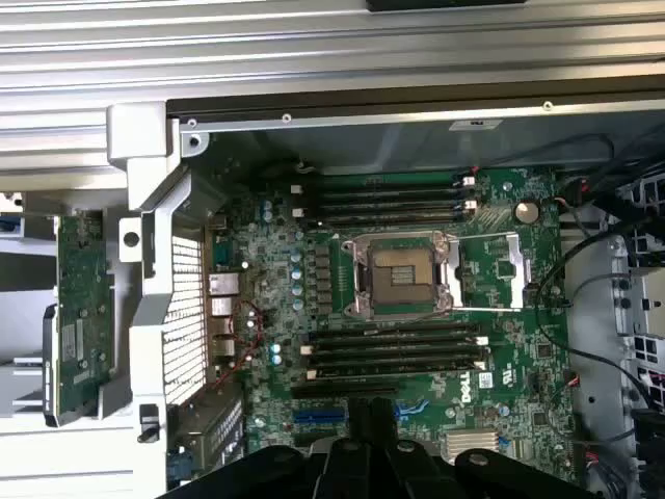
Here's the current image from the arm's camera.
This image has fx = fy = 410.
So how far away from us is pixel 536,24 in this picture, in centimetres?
Roughly 39.0 cm from the viewpoint.

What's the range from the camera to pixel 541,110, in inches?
It's roughly 8.4 in from the lens.

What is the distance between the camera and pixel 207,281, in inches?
Roughly 13.1 in from the viewpoint.

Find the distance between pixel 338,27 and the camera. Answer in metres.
Estimated at 0.393 m.

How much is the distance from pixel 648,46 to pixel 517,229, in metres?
Around 0.225 m.

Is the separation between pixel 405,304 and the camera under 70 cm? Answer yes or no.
Yes

